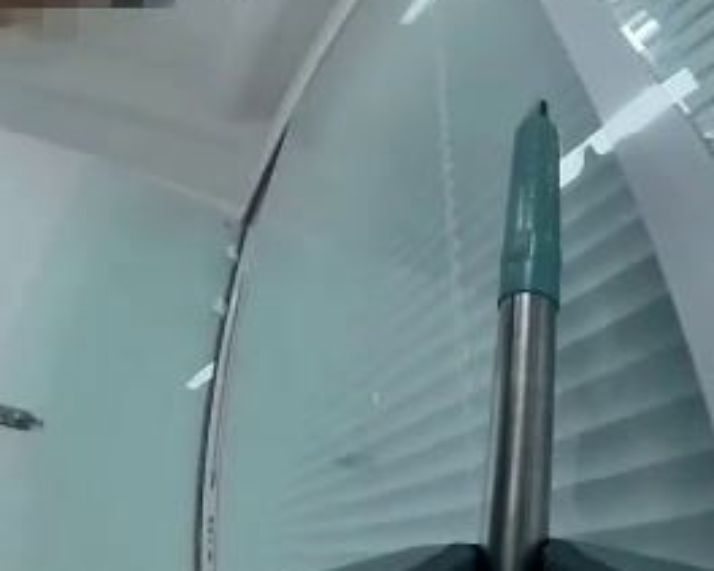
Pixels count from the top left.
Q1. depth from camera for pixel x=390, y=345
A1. Roughly 35.3 centimeters.

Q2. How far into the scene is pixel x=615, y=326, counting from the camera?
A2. 15.7 centimeters, roughly.

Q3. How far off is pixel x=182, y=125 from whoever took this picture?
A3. Roughly 314.4 centimeters.

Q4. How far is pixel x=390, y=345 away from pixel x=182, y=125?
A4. Roughly 334.0 centimeters.

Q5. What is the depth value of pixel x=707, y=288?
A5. About 10.6 centimeters.

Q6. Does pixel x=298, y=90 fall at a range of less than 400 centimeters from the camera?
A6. yes

